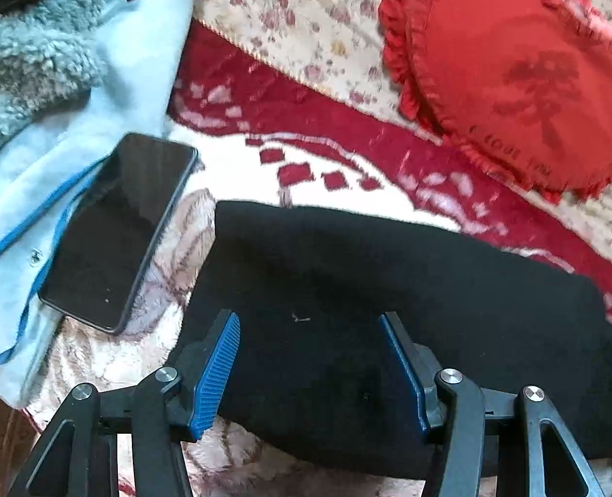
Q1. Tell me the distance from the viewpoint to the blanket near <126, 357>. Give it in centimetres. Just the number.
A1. 14.9

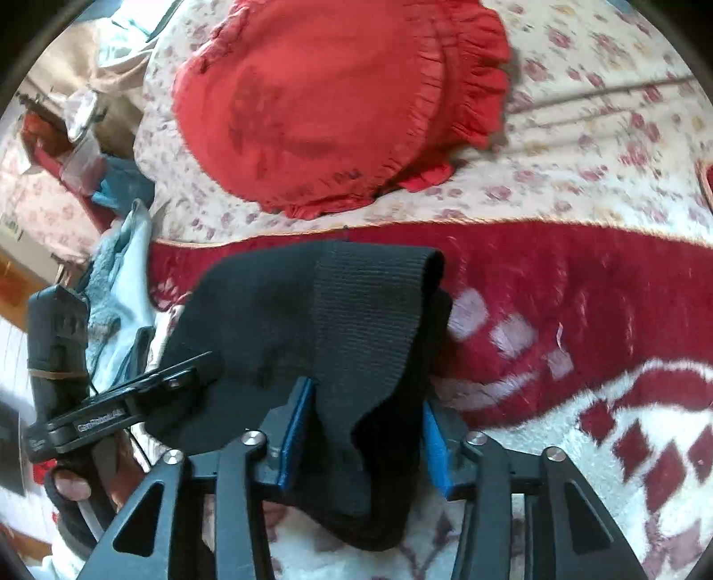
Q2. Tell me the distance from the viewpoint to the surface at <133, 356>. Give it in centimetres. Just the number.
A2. 38.6

